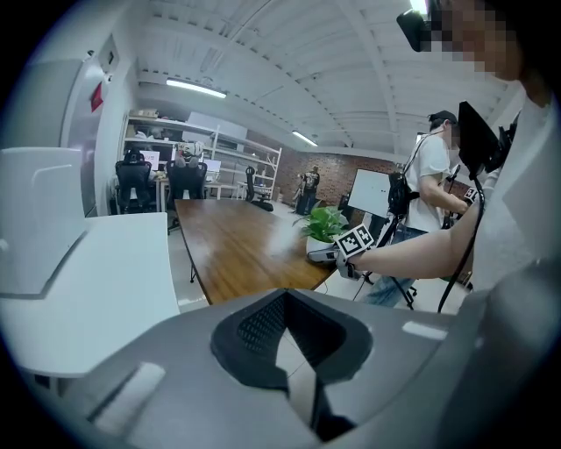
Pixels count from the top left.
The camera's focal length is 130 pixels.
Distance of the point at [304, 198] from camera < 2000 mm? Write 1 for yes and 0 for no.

0

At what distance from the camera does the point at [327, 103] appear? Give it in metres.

2.23 m.

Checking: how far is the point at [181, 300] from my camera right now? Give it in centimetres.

84 cm.

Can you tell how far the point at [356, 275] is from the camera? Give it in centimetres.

37 cm.

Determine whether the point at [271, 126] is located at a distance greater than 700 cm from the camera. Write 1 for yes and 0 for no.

0

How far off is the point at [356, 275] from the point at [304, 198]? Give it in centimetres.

399 cm.

